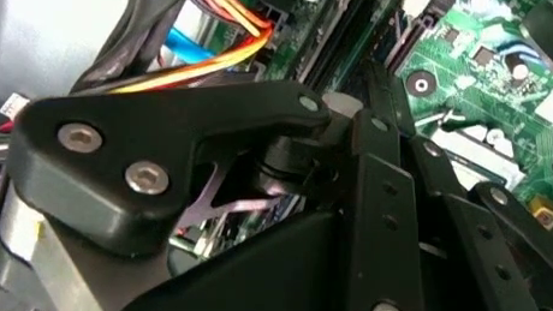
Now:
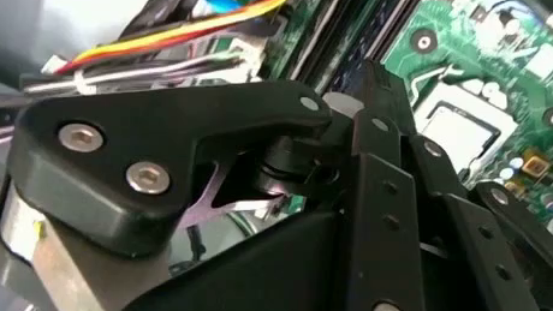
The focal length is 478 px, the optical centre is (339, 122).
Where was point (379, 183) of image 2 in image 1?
on the gripper
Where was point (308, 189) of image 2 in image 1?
on the gripper
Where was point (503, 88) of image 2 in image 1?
[509, 134]
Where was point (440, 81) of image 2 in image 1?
[439, 127]
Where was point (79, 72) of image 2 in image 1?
hidden
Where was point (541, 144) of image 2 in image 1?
[550, 193]
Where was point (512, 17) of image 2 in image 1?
[520, 61]
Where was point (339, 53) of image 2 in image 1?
hidden
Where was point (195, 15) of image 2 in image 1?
[159, 66]
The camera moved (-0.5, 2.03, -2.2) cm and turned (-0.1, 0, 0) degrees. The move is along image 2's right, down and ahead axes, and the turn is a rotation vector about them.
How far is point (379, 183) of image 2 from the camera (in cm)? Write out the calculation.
In image 1: it moves with the camera, so can't triangulate
Depth by eye ≈ 9.5 cm
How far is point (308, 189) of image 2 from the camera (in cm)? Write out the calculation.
In image 1: it moves with the camera, so can't triangulate
Depth by eye ≈ 11.6 cm
